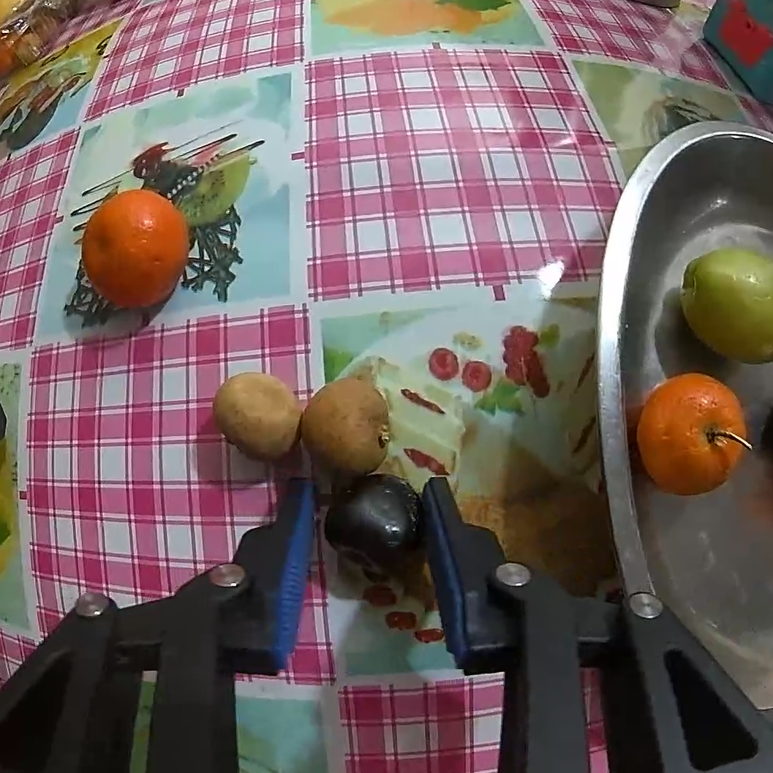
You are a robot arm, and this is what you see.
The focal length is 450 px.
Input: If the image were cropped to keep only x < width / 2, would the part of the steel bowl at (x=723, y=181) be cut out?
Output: yes
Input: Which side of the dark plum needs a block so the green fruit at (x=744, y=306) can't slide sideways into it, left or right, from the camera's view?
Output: right
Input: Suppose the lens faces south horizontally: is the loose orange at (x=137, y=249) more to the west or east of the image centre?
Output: east
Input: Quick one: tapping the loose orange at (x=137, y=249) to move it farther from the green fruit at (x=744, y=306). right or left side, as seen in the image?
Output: right
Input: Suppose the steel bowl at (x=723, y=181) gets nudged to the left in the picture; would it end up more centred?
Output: yes
